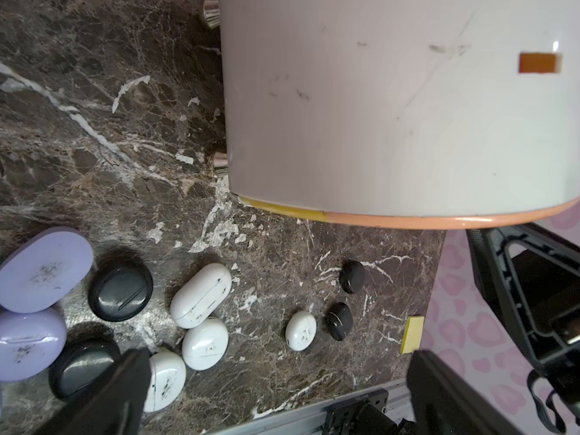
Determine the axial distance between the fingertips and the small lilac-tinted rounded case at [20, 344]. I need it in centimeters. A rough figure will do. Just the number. 7
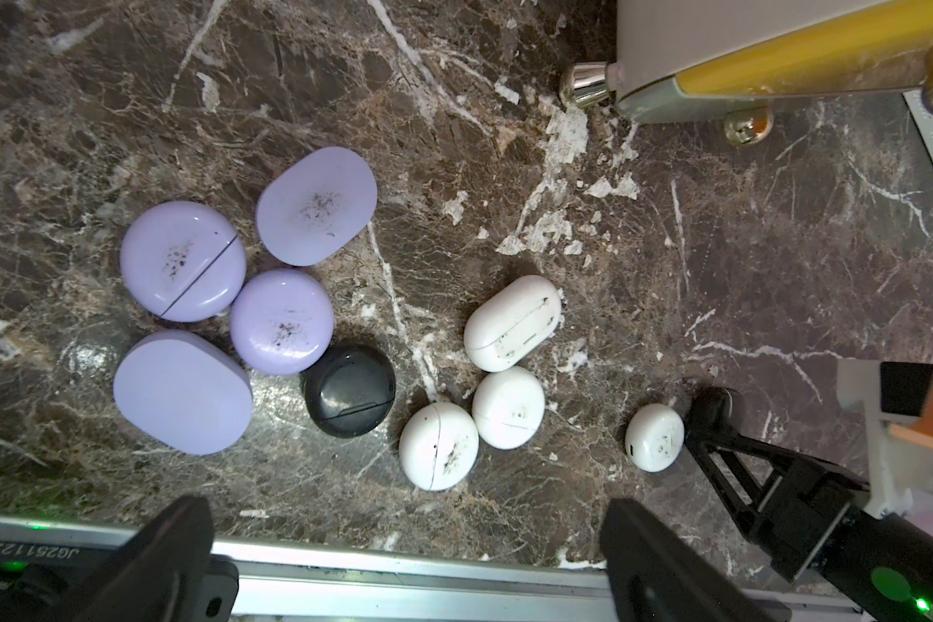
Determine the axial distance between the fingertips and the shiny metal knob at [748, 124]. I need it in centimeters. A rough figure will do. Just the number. 18
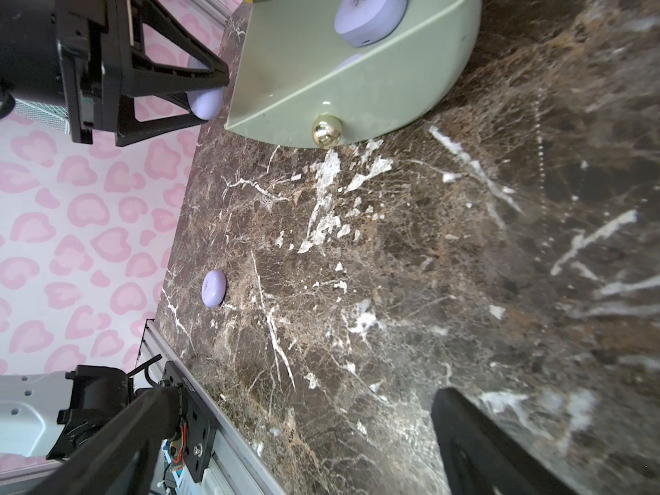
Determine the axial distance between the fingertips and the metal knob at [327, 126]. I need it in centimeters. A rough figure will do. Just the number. 15
